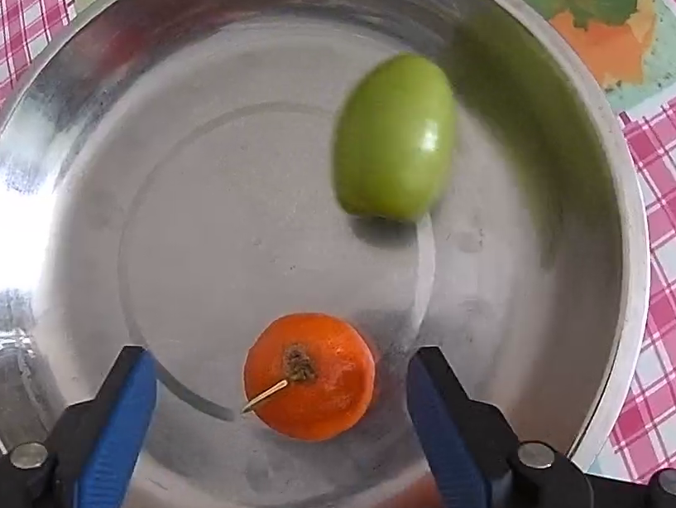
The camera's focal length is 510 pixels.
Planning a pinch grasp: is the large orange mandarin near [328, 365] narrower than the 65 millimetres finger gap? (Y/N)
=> Y.
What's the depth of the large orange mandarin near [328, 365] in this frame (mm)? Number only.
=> 130
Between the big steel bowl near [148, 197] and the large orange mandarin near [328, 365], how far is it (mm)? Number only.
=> 101
